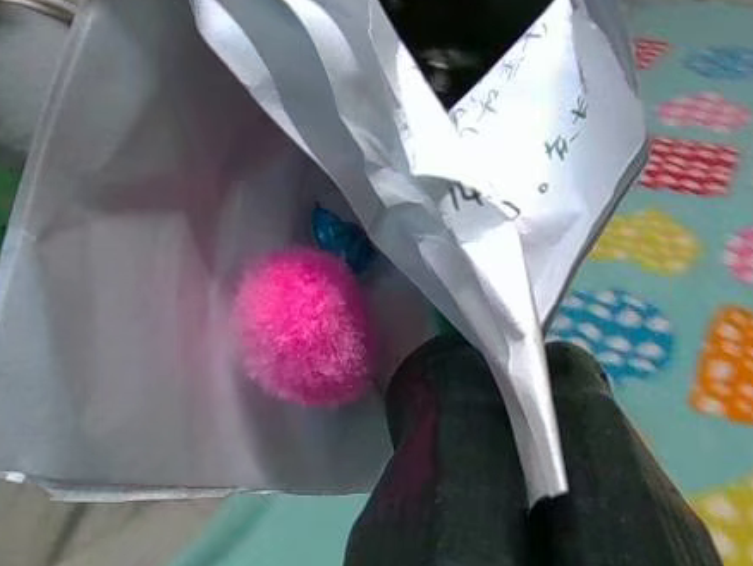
Prompt: Along the viewing direction, how far away is the pink pom-pom? No need to be exact.
Response: 96 mm

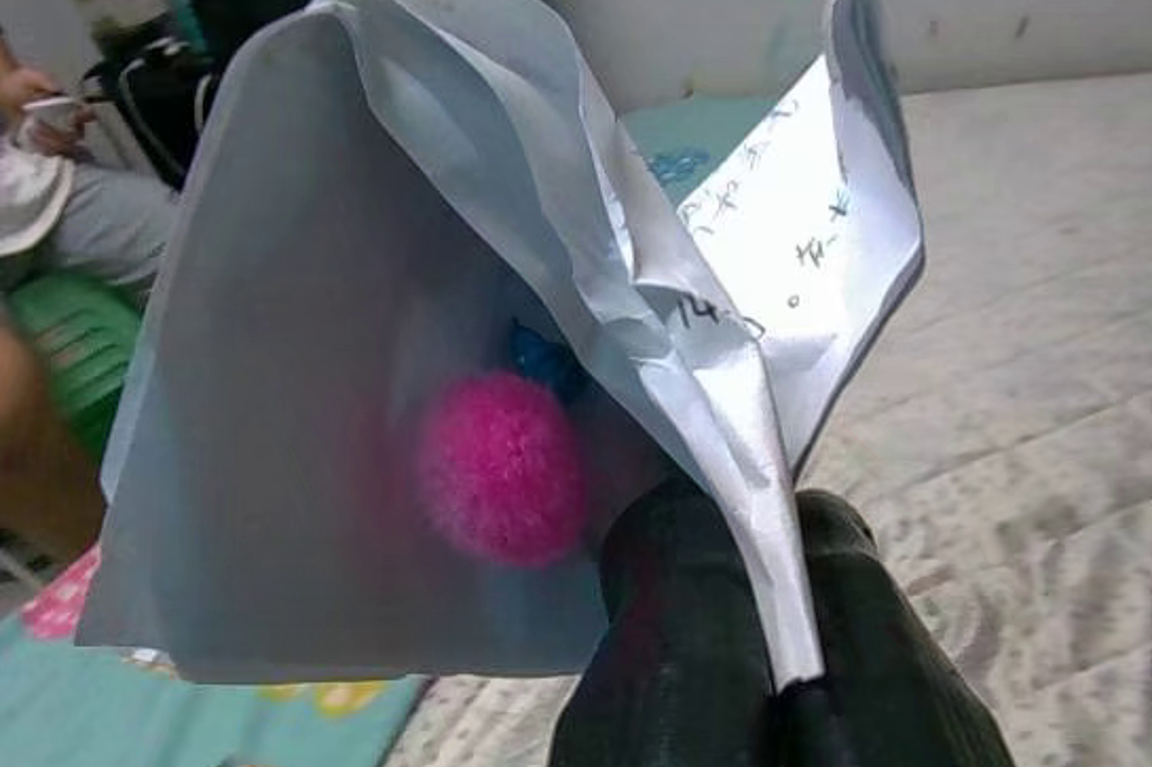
Prompt: Along the viewing direction, how far away is the fuzzy pink ball? No need to be exact.
Response: 99 mm

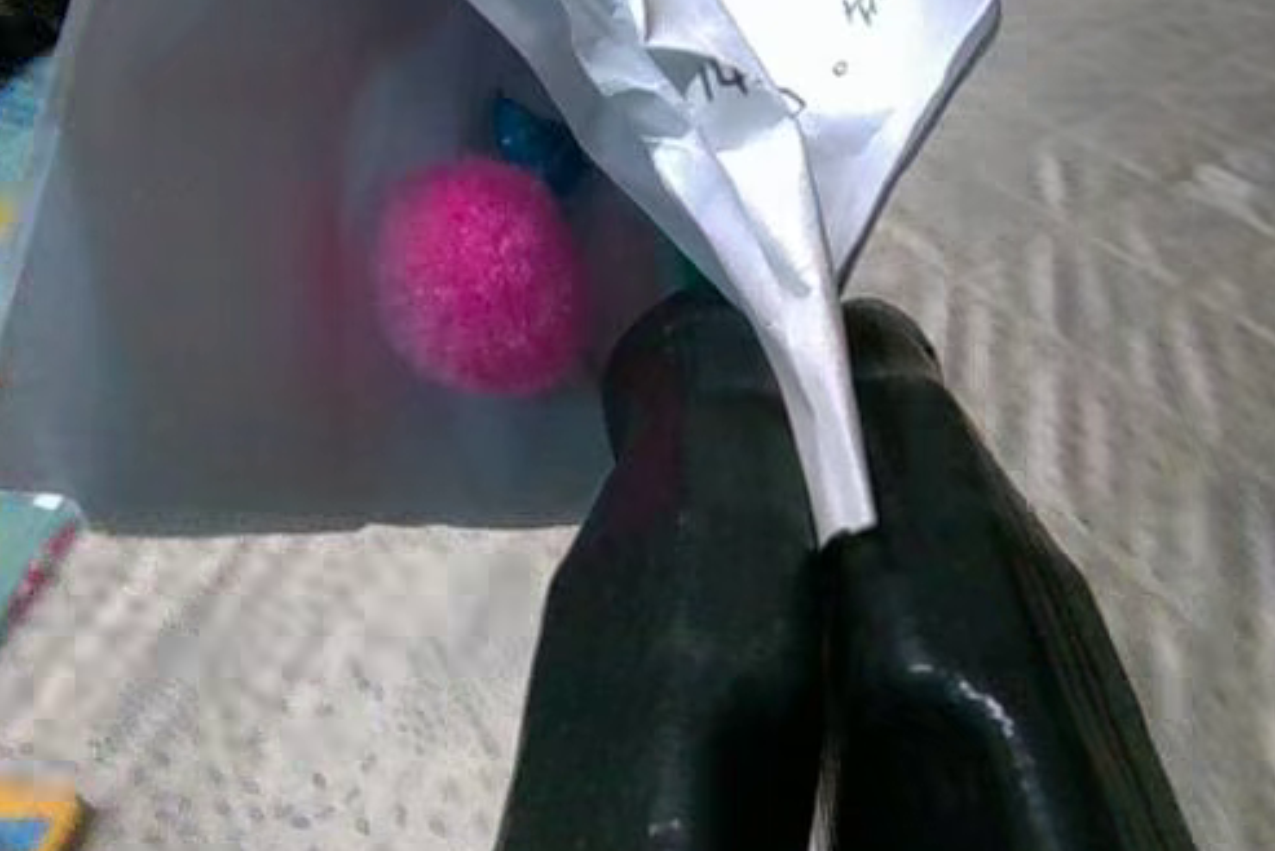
Prompt: Along the viewing direction, how far away is the crumpled white paper? No need to be exact.
Response: 85 mm

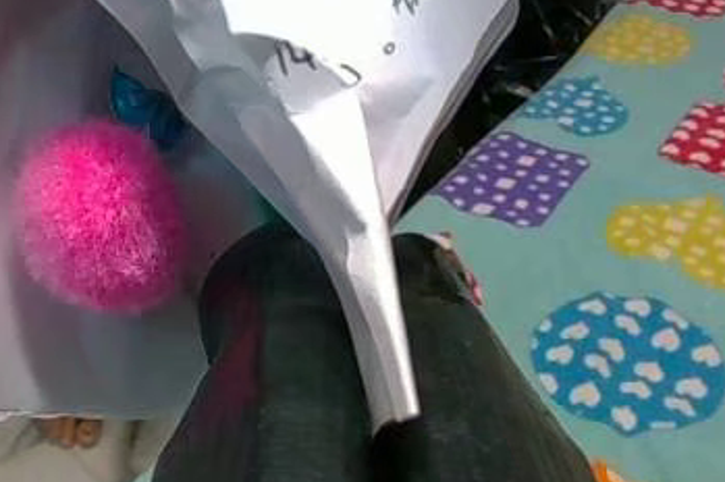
Prompt: Along the viewing direction, how far away is the fluffy pink pompom? No need to be exact.
Response: 97 mm

